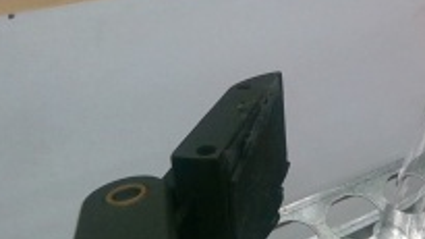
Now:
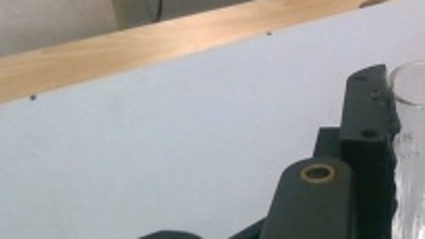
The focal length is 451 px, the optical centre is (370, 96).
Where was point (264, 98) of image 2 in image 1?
[260, 30]
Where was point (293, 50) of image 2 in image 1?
out of view
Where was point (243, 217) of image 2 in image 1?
hidden
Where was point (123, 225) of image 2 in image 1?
[100, 148]
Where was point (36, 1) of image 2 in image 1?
out of view
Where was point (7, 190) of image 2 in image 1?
out of view
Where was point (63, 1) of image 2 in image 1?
out of view
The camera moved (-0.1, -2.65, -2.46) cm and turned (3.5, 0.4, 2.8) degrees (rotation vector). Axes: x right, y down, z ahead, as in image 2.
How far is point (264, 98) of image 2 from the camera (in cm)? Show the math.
In image 1: (260, 30)
Lens distortion: small
Without the rotation = (260, 30) rotated by (-3.5, -0.4, -2.8) degrees = (255, 63)
Parallax in y = 63 - 98 = -35 px
Pixels from centre = 63 - 96 = -33 px
Depth = (focal length · move down - pixels from centre · move ahead) / parallax = (451 · (-2.65) - (-33) · (-2.46)) / (-35) = (-1195.15 - 81.18) / (-35) = -1276.33 / (-35) = 36.5 cm
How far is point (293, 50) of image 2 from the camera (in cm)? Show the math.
In image 1: out of view, so can't triangulate
Depth ≈ 42.2 cm
